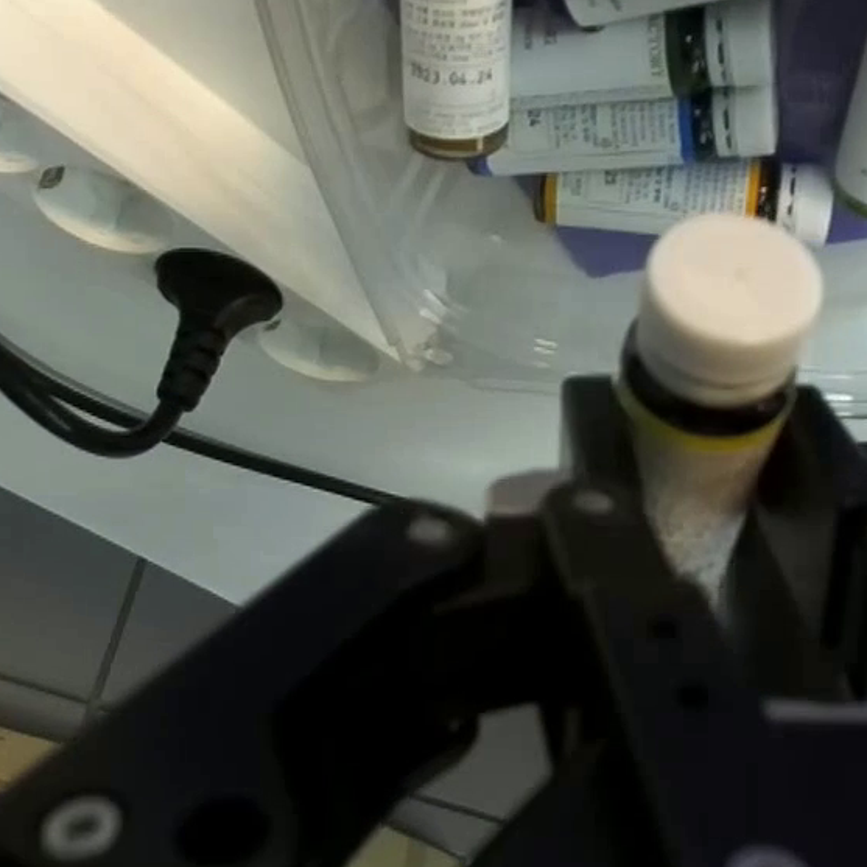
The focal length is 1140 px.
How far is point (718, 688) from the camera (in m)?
0.091
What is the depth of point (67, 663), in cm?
127.9
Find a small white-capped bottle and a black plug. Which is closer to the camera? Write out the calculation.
Small white-capped bottle: at (729, 308), depth ≈ 13.3 cm
Black plug: at (224, 298), depth ≈ 34.0 cm
Compare the depths: 13.3 < 34.0
Answer: small white-capped bottle
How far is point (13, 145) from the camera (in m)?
0.316
